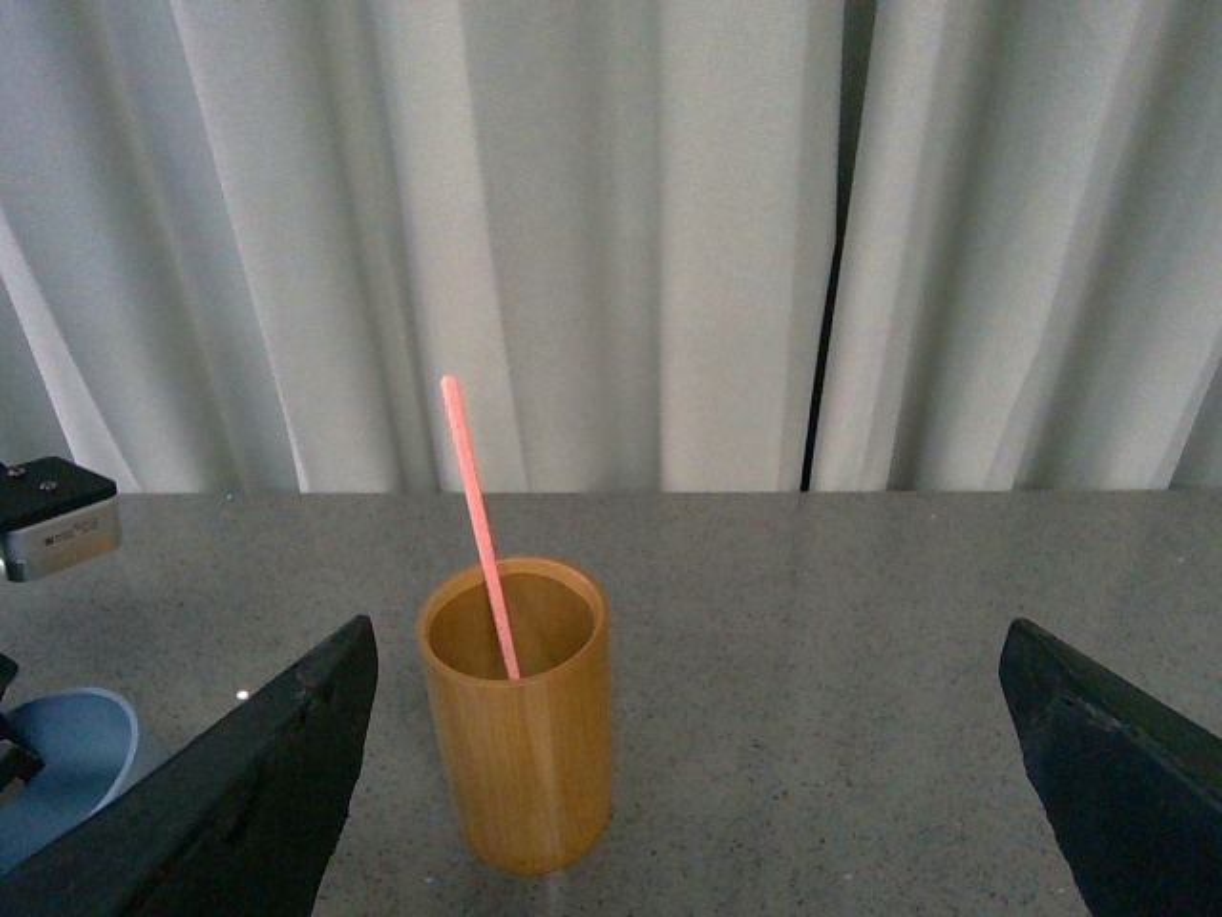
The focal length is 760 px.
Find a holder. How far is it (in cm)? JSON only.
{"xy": [522, 736], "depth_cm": 30.0}
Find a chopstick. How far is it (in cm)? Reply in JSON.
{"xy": [478, 528], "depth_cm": 34.1}
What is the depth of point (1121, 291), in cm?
58.9
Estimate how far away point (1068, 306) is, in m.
0.556
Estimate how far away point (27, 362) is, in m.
0.624
